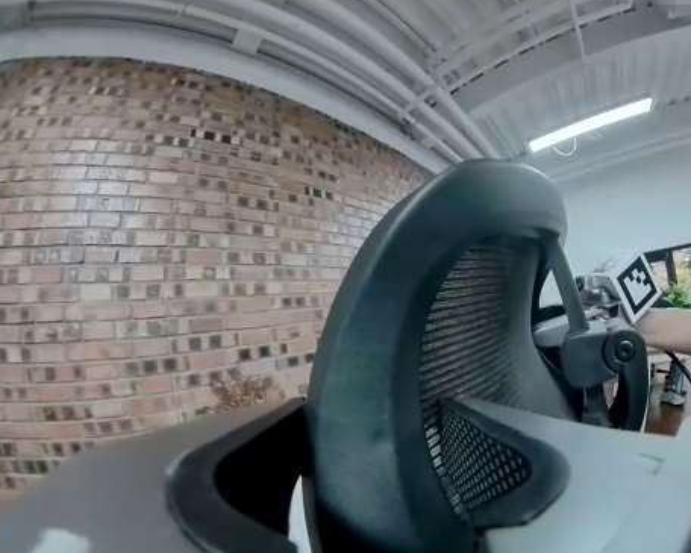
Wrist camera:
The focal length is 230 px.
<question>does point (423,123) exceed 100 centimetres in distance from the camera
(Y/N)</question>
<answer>Y</answer>
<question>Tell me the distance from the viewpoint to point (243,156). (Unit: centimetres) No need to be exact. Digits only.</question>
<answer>94</answer>
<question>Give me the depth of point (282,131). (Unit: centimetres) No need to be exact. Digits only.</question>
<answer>109</answer>
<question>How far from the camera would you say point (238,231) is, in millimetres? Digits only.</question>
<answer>877</answer>
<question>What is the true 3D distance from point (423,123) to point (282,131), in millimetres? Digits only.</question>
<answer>1194</answer>
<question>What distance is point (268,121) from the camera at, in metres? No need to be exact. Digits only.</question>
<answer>1.05</answer>
